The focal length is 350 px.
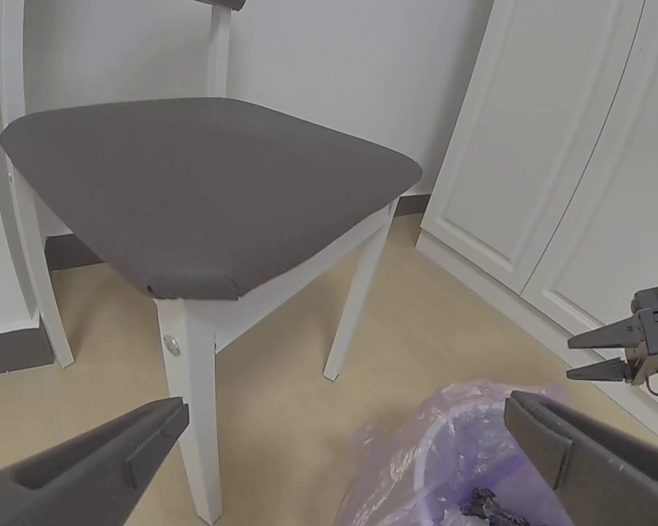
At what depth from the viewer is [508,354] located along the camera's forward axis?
0.813 metres

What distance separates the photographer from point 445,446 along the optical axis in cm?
32.6

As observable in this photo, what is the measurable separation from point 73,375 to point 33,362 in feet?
0.250

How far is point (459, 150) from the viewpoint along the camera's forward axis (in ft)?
3.114

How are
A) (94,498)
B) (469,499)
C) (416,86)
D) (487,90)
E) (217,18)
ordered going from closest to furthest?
(94,498) < (469,499) < (217,18) < (487,90) < (416,86)

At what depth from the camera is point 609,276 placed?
0.686 m

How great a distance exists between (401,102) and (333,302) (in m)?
0.683

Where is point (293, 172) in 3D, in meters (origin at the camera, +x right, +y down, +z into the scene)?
(-0.031, -0.078, 0.293)

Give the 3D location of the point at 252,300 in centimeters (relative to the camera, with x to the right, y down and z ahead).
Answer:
(-5.3, 2.7, 23.9)

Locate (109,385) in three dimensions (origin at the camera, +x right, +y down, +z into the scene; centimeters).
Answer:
(-37.4, 21.6, 52.1)

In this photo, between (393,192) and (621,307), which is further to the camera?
(621,307)

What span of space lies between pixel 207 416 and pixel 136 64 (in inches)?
26.22

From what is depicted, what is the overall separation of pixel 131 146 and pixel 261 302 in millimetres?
181

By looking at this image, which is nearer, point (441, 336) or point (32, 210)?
point (32, 210)

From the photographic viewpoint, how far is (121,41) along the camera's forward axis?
0.525 metres

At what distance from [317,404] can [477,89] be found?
896 mm

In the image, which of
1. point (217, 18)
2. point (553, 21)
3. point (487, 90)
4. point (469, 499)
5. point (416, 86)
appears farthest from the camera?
point (416, 86)

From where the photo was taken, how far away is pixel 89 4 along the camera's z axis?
0.448 m

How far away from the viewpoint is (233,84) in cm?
71.4

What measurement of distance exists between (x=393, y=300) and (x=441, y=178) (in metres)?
0.419

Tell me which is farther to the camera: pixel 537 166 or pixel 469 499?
pixel 537 166

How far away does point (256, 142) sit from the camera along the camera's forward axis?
0.340 metres

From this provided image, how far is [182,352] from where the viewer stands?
0.665 feet
